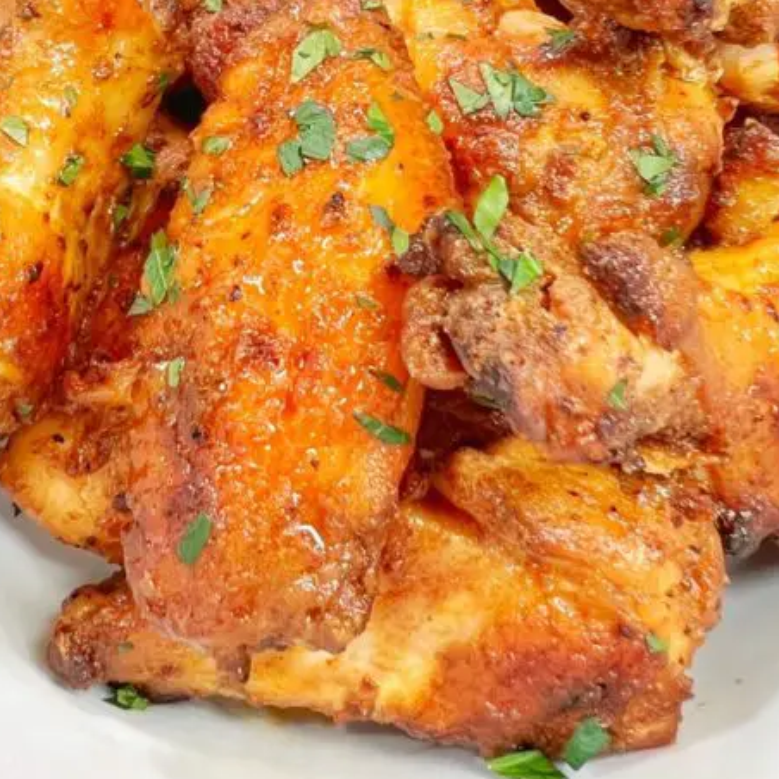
**Question:** From this vantage point, how far off is the chopped parsley garnish at (486, 236)?
**Answer:** 8.8 inches

**Question:** depth check: pixel (614, 90) vs pixel (579, 392), which is farther
**Answer:** pixel (614, 90)

**Question:** What distance separates pixel (274, 423) from the camera?
**Answer:** 8.8 inches

**Question:** what is distance of pixel (624, 276) to the camera
**Answer:** 8.9 inches

